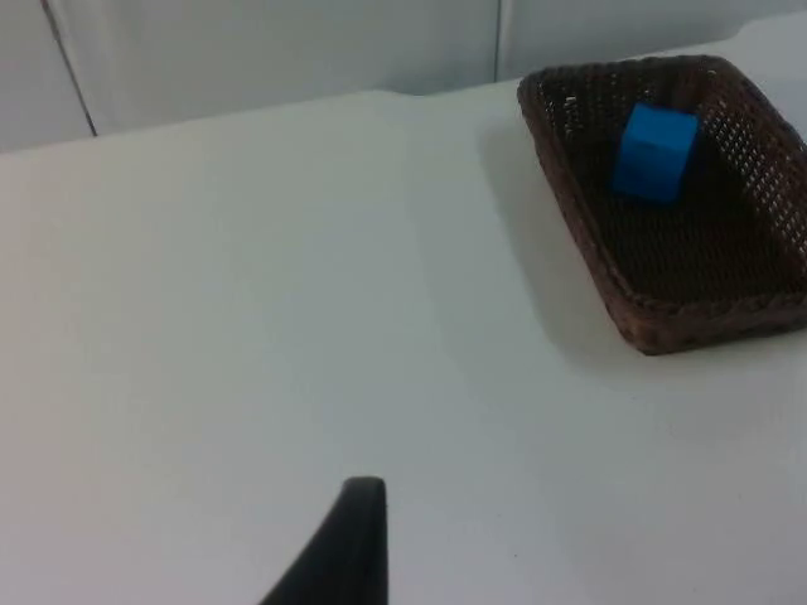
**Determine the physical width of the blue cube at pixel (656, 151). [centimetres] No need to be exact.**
5 cm

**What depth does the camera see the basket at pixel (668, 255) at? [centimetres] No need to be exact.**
58 cm

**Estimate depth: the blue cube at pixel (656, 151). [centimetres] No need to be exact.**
58 cm

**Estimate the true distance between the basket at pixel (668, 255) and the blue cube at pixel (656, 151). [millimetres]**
77 mm

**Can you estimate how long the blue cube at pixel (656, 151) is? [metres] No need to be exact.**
0.07 m

